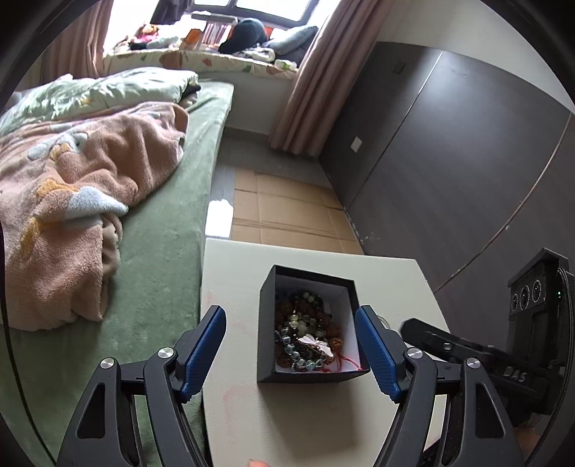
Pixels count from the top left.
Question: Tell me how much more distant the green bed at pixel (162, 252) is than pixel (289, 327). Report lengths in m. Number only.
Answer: 0.036

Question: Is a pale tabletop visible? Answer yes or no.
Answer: Yes.

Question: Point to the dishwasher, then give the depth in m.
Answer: No dishwasher in this image.

